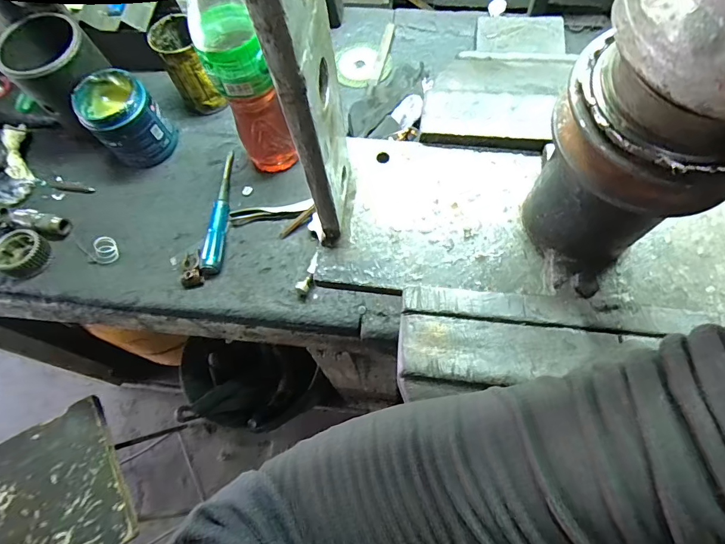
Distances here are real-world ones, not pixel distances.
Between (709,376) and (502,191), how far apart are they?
0.544 feet

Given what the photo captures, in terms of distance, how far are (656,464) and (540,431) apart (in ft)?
0.113

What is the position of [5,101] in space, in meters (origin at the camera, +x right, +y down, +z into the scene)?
(-0.577, -0.277, 0.699)

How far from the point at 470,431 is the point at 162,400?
1.470 m

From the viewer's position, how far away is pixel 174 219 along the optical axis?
1.959 feet

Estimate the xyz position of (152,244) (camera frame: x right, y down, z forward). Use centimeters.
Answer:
(-28.8, -3.8, 58.5)

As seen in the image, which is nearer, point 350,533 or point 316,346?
point 350,533

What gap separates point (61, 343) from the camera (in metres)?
1.041

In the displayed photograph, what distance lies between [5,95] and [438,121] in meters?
0.787

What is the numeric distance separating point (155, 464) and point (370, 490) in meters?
1.453

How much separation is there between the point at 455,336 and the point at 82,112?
1.924 ft

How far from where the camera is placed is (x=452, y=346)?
0.219 metres

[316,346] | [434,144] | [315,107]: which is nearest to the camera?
[315,107]

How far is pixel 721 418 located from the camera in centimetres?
11.2

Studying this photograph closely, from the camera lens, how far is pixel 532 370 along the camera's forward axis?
8.21 inches

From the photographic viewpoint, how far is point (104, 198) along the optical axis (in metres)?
0.631

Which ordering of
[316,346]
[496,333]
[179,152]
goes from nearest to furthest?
[496,333] → [316,346] → [179,152]

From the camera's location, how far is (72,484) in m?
0.769

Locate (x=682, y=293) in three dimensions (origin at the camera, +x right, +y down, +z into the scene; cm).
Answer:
(18.4, 1.2, 23.0)

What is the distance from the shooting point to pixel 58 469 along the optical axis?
2.609 feet

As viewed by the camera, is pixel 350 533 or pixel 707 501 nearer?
pixel 707 501

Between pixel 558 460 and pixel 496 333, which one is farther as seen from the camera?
pixel 496 333

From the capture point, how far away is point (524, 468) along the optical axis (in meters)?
0.142
